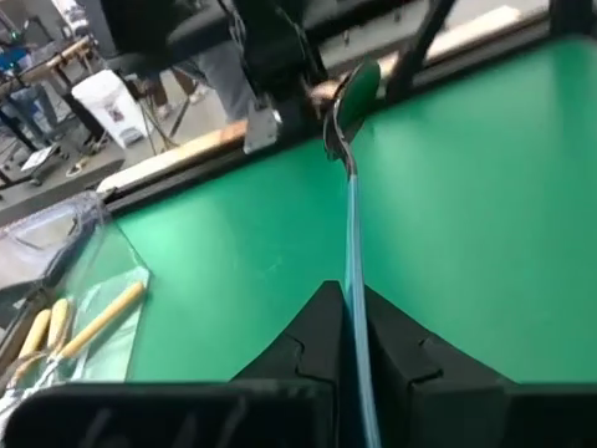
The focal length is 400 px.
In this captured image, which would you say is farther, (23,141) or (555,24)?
(23,141)

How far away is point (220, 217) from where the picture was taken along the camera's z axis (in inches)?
19.35

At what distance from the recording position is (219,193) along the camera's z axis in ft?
1.762

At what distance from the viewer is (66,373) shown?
0.383m

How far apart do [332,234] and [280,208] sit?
0.091m

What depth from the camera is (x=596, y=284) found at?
0.247 m

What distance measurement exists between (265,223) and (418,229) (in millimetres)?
172

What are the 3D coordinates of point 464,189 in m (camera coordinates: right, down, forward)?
(0.149, -0.031, 0.358)

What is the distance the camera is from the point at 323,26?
80.3 cm

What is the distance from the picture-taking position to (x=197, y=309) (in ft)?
1.256

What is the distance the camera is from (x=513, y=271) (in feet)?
0.910

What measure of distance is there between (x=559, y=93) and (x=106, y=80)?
12.049ft

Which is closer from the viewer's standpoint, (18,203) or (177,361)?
(177,361)

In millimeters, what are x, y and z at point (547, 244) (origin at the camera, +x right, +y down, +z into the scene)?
(179, 15, 283)

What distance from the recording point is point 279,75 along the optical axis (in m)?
0.492

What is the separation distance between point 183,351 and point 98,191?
1.472 feet

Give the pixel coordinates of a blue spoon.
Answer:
(351, 199)

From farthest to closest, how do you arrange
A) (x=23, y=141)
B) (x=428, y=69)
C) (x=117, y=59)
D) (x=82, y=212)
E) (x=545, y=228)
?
1. (x=23, y=141)
2. (x=117, y=59)
3. (x=428, y=69)
4. (x=82, y=212)
5. (x=545, y=228)
